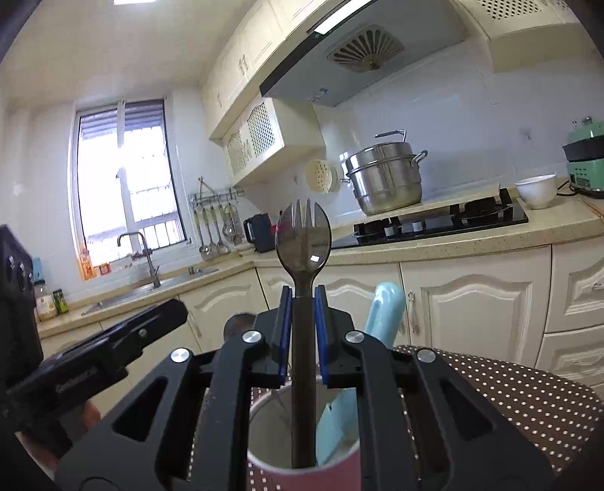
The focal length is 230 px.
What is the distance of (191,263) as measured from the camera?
1512mm

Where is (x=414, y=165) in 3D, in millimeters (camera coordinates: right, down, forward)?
(411, -248, 769)

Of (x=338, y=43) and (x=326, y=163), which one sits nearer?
(x=338, y=43)

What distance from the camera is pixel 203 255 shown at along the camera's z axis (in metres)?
1.558

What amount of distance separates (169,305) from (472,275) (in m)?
0.562

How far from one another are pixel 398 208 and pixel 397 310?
76.1 cm

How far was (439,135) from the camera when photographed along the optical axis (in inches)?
34.01

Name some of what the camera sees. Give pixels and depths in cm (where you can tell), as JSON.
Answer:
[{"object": "light blue utensil", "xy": [381, 314], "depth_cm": 11.0}, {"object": "dark spork", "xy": [303, 242], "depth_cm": 13.4}, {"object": "white bowl", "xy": [536, 191]}]

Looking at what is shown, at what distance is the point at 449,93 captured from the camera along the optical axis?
0.750 metres

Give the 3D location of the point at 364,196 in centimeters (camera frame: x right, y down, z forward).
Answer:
(23.1, -13.9, 85.3)

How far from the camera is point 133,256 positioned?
112.7 centimetres

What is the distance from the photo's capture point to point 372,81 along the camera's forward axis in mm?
1002

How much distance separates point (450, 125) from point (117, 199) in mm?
2093

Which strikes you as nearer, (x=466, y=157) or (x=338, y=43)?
(x=338, y=43)

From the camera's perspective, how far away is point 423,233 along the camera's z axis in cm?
60.6

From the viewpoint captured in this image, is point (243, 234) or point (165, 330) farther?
point (243, 234)

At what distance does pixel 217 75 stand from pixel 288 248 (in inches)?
72.31

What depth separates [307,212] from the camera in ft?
0.466
